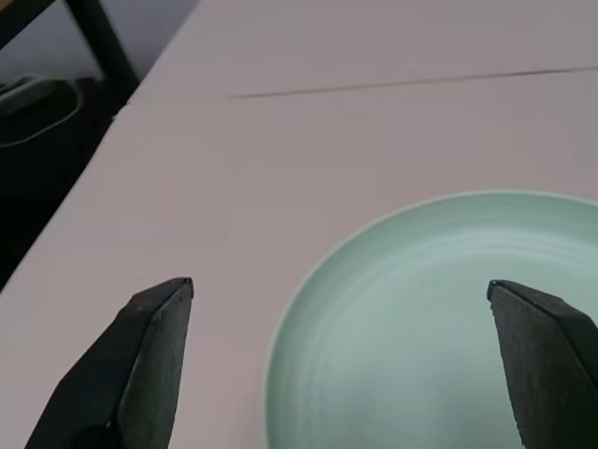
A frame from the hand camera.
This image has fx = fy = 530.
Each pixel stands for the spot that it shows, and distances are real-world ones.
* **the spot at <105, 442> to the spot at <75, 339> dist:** 24.2 centimeters
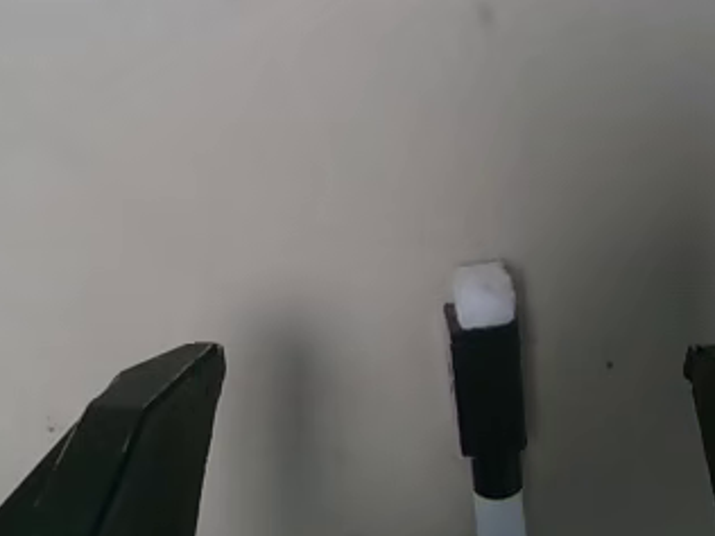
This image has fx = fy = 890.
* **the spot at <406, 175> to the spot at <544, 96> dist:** 2.5 centimeters
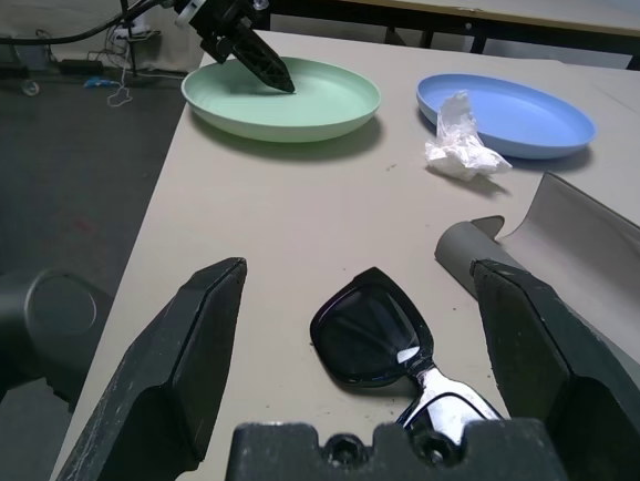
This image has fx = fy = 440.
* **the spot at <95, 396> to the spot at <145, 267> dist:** 7.8 centimeters
